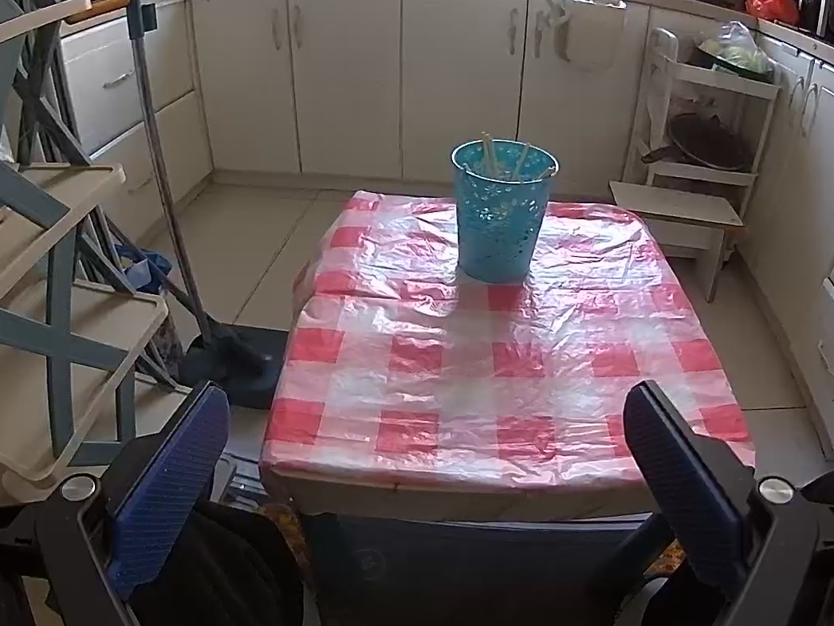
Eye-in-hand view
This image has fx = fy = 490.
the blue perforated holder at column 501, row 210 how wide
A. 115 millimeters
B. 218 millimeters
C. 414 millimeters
A. 115 millimeters
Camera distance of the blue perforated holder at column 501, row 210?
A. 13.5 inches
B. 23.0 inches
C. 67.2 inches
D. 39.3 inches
B. 23.0 inches
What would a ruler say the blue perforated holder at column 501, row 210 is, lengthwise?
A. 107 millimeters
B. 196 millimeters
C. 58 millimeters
B. 196 millimeters
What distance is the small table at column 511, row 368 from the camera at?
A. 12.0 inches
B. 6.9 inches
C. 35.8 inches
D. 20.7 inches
D. 20.7 inches
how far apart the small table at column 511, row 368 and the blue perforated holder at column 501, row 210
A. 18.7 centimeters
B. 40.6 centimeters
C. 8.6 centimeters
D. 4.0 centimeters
A. 18.7 centimeters
